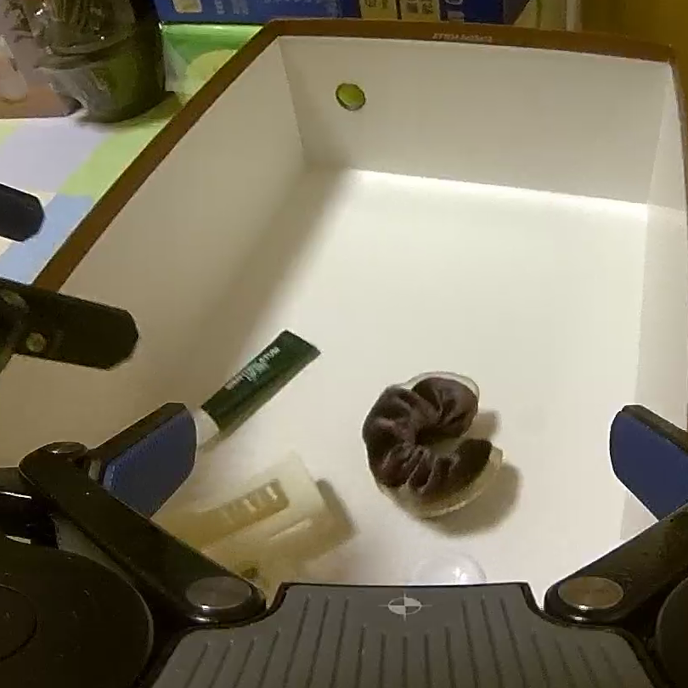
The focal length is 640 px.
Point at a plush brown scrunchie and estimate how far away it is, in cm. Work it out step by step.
Pixel: (431, 411)
Edges: (367, 457), (467, 429)
Apparent size = sqrt((467 - 367)^2 + (457 - 429)^2) = 104 px
True size ≈ 4.6 cm
Depth = focal length * true size / apparent size = 640 * 4.6 / 104 = 28.3 cm
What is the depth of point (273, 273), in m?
0.385
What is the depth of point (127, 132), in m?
0.531
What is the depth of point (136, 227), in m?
0.285
